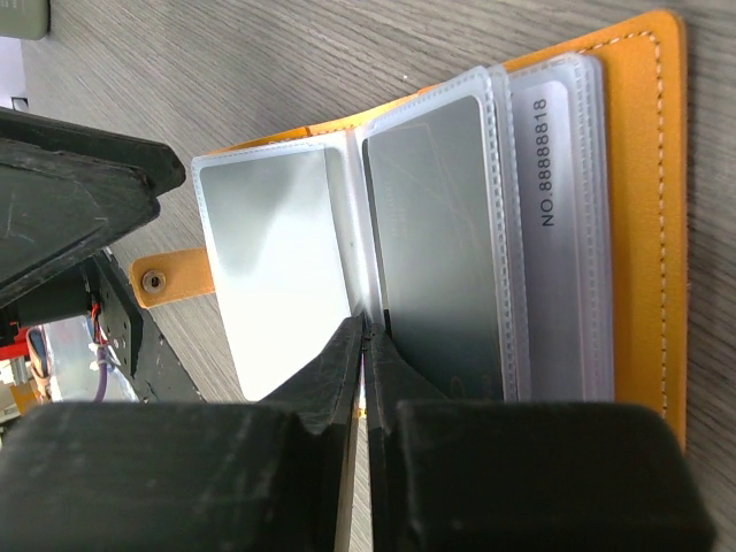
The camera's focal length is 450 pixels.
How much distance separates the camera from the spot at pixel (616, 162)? 3.3 inches
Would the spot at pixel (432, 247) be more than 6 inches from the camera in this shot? no
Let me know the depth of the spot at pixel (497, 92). 3.1 inches
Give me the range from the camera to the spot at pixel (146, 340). 13.5 inches
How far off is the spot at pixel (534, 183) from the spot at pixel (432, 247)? 1.1 inches
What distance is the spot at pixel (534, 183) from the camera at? 3.3 inches
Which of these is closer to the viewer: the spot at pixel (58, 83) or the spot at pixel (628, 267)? the spot at pixel (628, 267)
